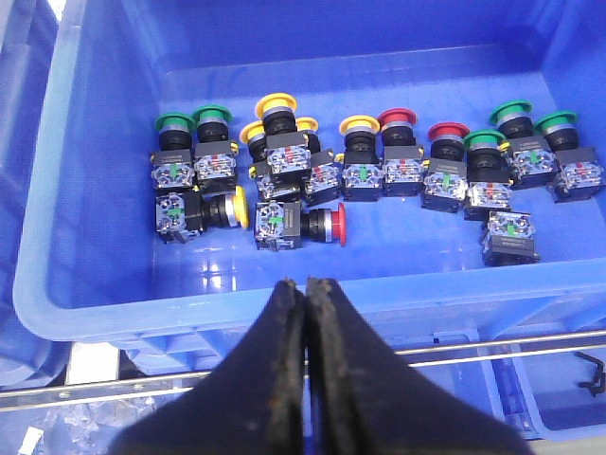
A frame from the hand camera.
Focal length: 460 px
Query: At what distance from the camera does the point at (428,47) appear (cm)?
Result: 50.3
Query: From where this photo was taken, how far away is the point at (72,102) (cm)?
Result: 28.2
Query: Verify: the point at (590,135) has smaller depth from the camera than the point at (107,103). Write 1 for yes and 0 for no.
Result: 0
